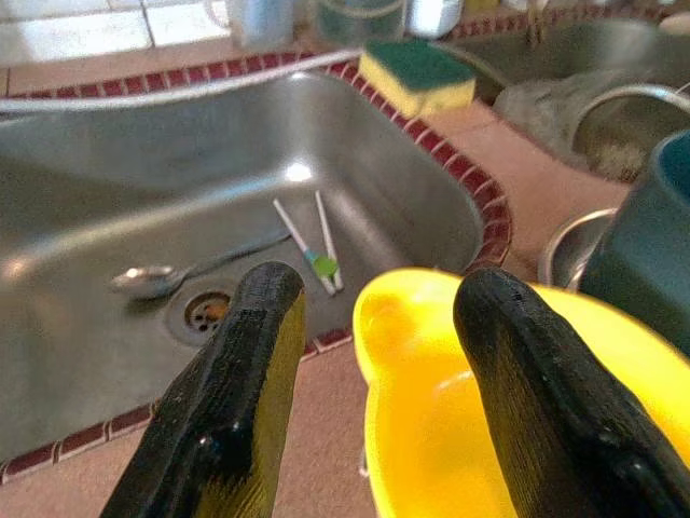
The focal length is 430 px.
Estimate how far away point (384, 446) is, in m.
0.13
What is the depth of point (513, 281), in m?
0.10
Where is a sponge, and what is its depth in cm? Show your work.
Pixel: (421, 80)
Edges: (367, 80), (474, 76)
Apparent size = sqrt((474 - 367)**2 + (80 - 76)**2) = 107 px
Real size ~ 9.7 cm
Distance = focal length * real size / apparent size = 430 * 9.7 / 107 = 39.0 cm
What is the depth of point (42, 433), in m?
0.33
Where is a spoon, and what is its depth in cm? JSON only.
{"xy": [142, 283], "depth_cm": 42.8}
